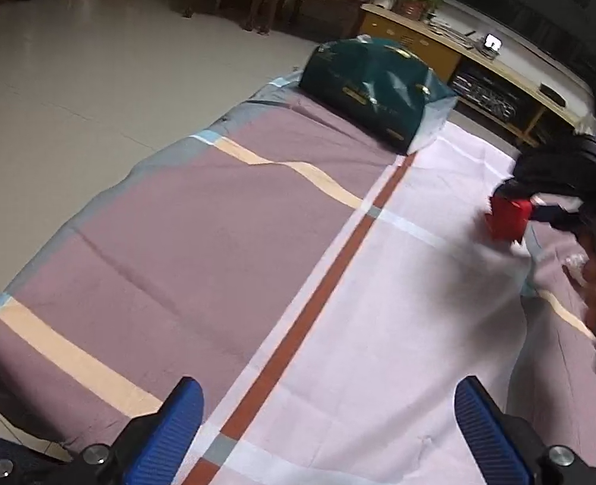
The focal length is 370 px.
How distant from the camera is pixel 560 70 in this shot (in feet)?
5.967

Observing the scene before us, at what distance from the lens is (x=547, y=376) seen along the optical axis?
21.2 cm

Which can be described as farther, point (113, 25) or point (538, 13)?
point (113, 25)

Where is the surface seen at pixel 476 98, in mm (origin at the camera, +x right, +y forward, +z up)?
(1072, 1939, 920)

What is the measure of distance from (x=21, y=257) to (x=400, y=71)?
96.7 cm

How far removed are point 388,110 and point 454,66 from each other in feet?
6.419

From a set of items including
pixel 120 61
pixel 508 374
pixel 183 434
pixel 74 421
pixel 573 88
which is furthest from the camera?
pixel 573 88

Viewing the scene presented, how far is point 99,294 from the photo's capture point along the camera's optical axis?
0.579 ft

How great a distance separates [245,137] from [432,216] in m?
0.176

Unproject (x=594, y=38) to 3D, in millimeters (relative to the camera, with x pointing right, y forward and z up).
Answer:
(1897, 1534, 1457)

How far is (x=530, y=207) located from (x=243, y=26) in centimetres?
254.8

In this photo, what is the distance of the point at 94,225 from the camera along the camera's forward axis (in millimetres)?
204

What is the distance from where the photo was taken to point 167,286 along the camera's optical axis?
0.192m

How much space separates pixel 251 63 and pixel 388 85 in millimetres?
1687

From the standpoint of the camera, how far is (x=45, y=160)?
1015 millimetres

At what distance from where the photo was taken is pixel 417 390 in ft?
0.602

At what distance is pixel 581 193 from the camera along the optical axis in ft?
0.607

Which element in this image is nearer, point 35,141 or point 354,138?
point 354,138

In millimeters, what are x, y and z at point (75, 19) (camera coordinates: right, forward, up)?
(-1778, 2091, 1814)

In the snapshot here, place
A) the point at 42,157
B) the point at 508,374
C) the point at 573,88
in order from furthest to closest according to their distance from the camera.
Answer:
1. the point at 573,88
2. the point at 42,157
3. the point at 508,374

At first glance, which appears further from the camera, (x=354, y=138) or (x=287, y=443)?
(x=354, y=138)

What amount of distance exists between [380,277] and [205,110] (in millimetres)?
1340

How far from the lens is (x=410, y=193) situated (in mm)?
317
